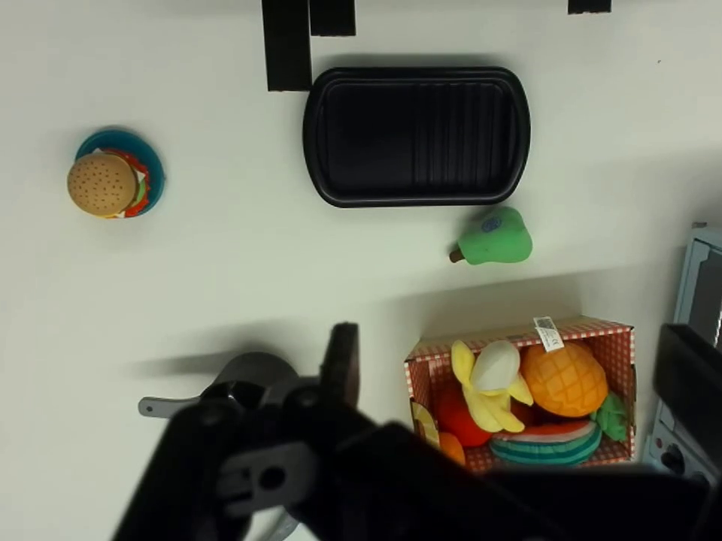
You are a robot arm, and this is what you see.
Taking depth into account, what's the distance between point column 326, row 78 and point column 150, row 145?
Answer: 21.7 cm.
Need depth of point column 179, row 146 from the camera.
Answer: 64.9 cm.
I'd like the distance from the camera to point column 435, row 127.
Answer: 63.2 cm.
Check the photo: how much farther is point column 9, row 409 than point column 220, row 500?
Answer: 64.8 cm.
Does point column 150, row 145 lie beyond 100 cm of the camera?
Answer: No.
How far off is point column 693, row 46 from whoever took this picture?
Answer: 62.0 cm.
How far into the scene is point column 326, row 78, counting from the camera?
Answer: 60.7 cm.
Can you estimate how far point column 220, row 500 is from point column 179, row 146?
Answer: 61.1 cm.
